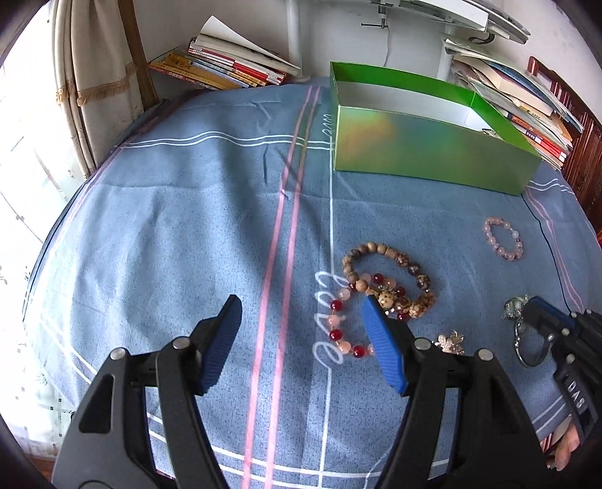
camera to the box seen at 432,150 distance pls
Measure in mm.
190
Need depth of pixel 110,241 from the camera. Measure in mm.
187
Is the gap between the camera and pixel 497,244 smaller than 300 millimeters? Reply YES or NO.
YES
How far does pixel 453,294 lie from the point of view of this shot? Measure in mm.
148
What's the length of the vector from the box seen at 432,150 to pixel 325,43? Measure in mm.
445
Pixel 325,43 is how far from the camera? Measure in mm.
406
